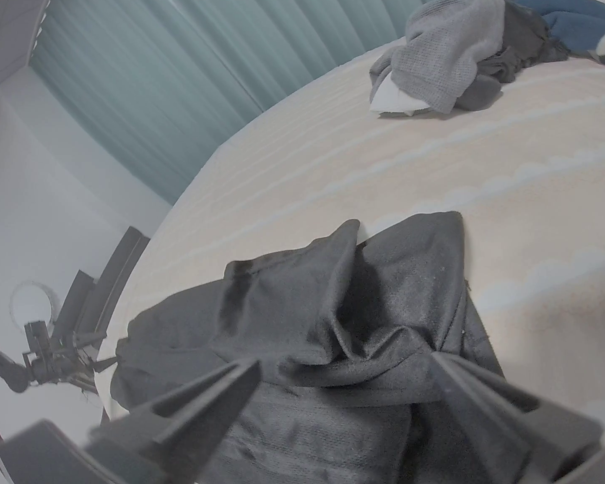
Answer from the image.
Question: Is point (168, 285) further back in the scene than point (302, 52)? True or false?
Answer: False.

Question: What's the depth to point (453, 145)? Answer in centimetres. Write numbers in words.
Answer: Sixteen centimetres.

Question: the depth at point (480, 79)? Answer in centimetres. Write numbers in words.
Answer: Fifteen centimetres.

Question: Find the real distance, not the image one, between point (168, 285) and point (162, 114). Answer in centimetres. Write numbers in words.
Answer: One hundred seventy-six centimetres.

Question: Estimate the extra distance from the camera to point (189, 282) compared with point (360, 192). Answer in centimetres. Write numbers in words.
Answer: Fifteen centimetres.

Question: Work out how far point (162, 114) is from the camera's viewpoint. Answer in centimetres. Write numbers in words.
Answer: One hundred forty-eight centimetres.

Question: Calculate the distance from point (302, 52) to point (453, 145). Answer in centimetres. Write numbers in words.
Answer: One hundred thirty-four centimetres.

